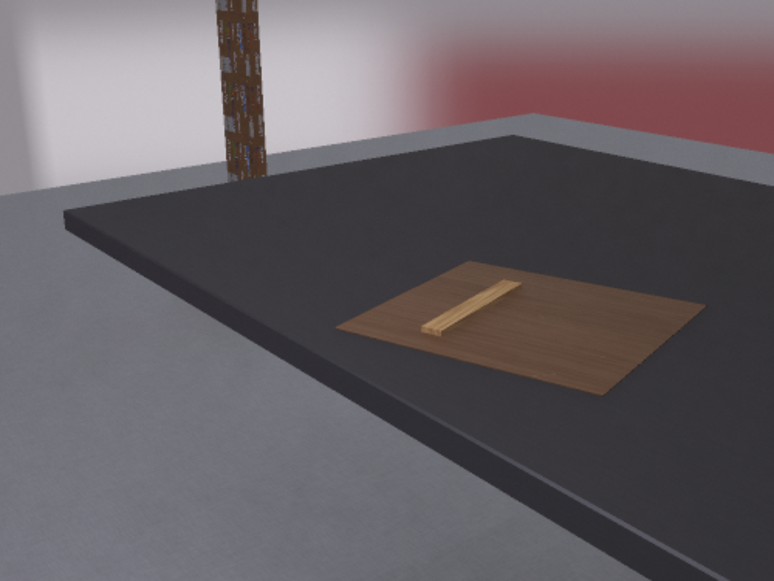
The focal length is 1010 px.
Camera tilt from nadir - 71 deg
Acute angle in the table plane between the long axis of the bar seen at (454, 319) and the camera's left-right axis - 55 deg
